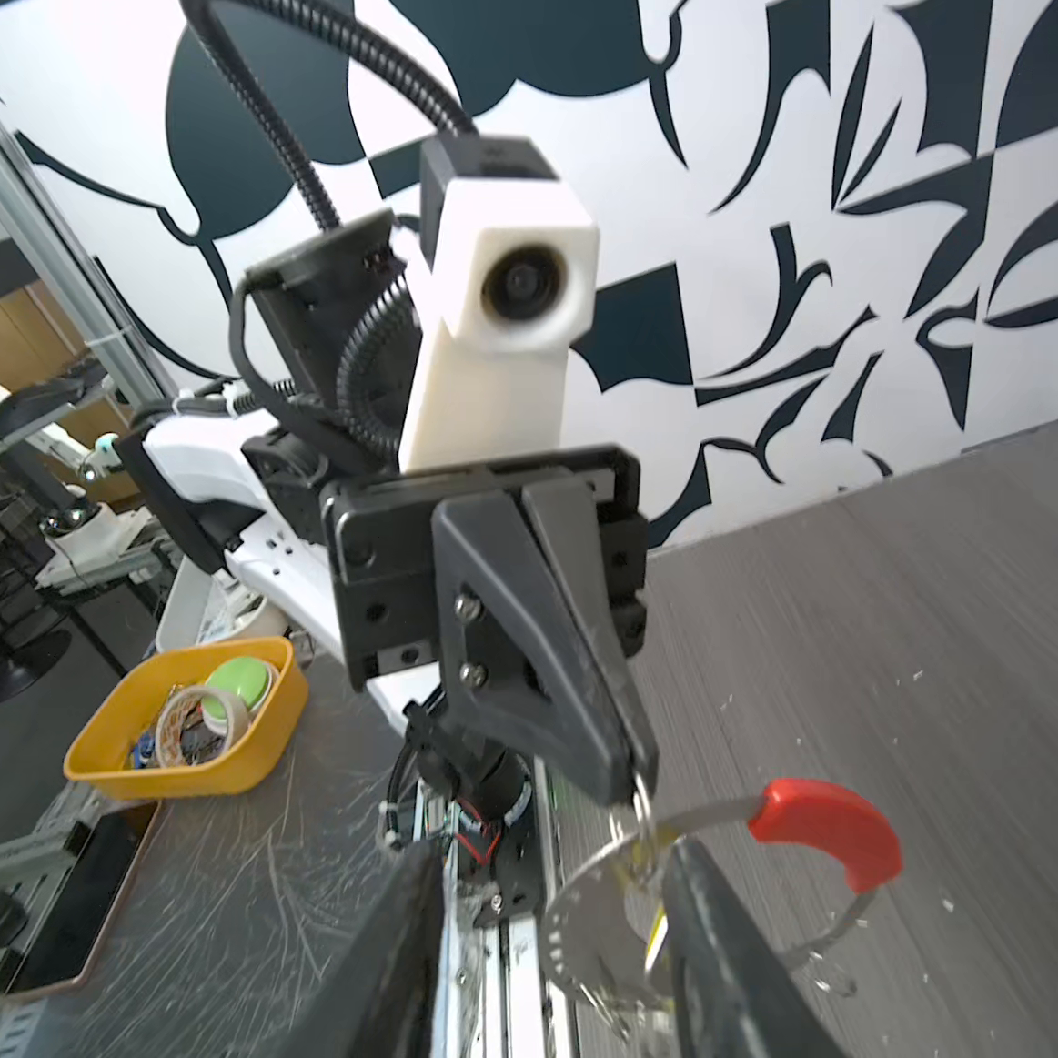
1. To pick up the yellow bin at (96, 760), how wide is it across (cm)? Leave out the unit.
25.3
2. Find the distance between the yellow bin at (96, 760) and the camera. Answer in cm. Leave out the unit.
67.7
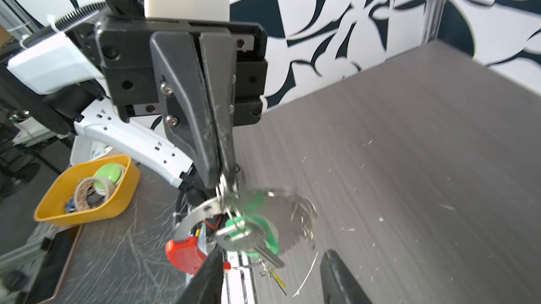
3. Find the distance between the yellow bin at (49, 211) and the camera. Answer in cm. Leave out the unit.
61.6
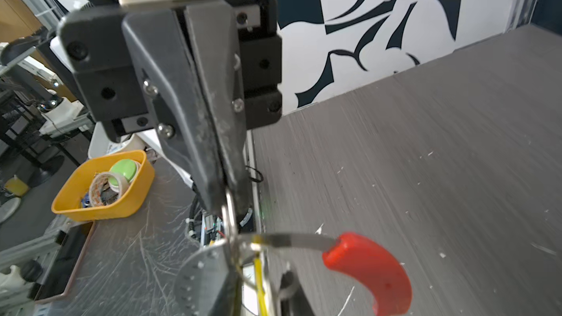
4. Find the distance between the yellow bin at (65, 206) and the camera. Answer in cm. Leave out the unit.
67.9
